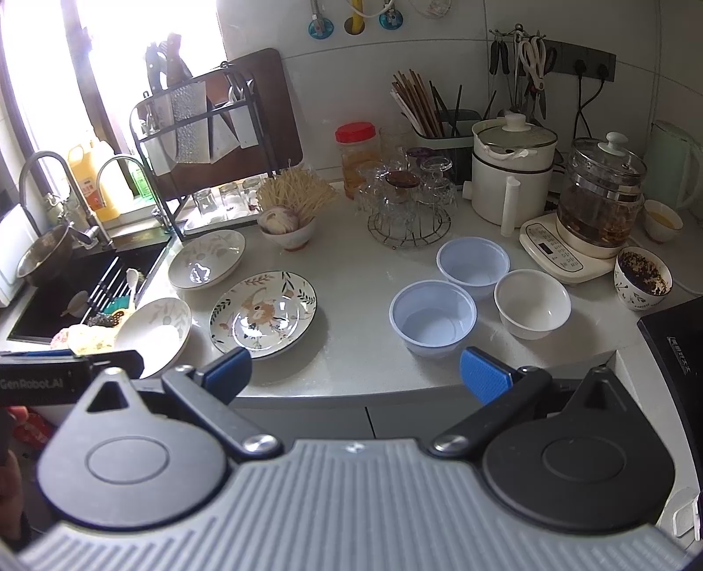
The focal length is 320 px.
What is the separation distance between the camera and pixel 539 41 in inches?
18.84

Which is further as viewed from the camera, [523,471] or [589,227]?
[589,227]

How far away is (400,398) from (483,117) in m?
0.673

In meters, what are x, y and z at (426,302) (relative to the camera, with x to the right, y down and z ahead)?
(0.107, 0.050, 0.479)

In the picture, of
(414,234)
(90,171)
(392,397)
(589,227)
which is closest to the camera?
(392,397)

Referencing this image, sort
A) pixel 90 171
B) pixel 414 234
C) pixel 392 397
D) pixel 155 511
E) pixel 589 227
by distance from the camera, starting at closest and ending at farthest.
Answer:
pixel 155 511, pixel 392 397, pixel 589 227, pixel 414 234, pixel 90 171

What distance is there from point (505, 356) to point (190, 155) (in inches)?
28.52

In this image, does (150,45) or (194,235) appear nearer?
(150,45)

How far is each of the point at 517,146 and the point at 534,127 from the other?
0.094 meters

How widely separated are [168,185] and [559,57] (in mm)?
1071

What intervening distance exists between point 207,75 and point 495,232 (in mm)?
667

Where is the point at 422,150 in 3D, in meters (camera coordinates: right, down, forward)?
(0.138, -0.242, 0.625)

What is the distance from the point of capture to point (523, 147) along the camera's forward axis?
0.485m

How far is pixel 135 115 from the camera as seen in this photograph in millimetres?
558

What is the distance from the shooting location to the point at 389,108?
0.712 m

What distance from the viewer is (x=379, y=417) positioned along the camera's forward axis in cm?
42.3

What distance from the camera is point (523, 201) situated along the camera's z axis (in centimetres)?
54.7

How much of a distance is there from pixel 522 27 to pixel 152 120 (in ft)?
2.752

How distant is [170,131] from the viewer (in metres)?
0.576

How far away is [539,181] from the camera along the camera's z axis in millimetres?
524

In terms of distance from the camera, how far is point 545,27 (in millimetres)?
529

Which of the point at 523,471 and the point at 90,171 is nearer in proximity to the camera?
the point at 523,471

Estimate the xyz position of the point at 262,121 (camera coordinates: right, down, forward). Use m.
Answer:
(-0.200, -0.318, 0.628)
